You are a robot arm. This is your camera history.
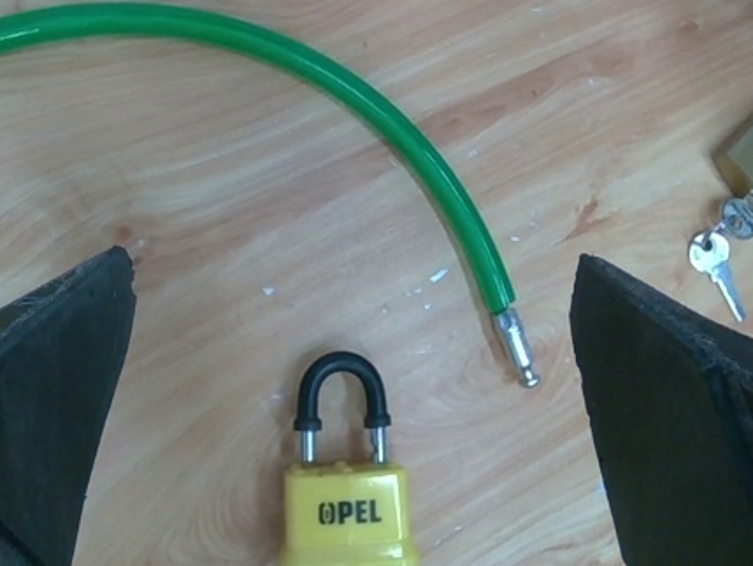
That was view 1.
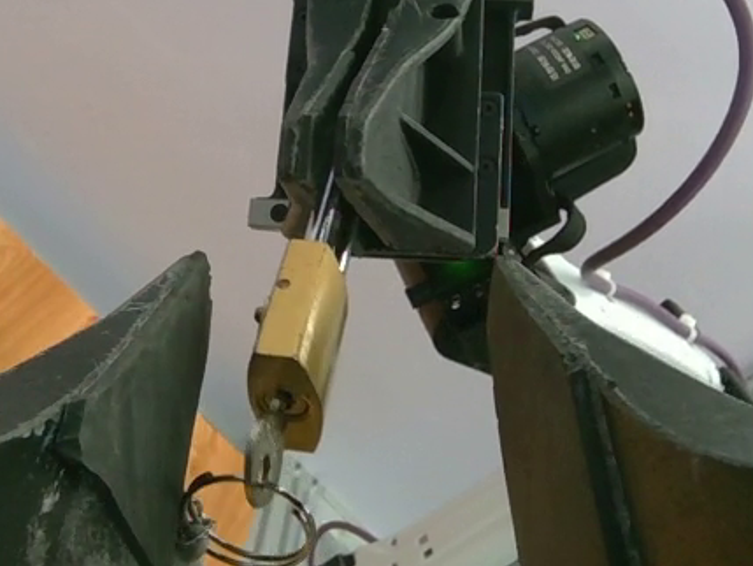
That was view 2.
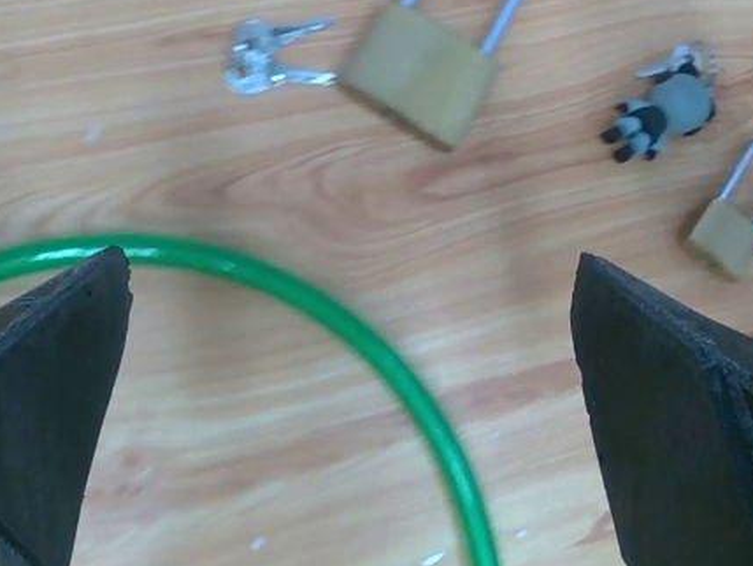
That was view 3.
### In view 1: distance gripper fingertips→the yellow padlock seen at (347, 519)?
About 5.9 in.

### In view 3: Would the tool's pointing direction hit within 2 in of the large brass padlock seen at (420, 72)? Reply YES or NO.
NO.

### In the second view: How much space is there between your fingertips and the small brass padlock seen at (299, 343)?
About 1.1 in.

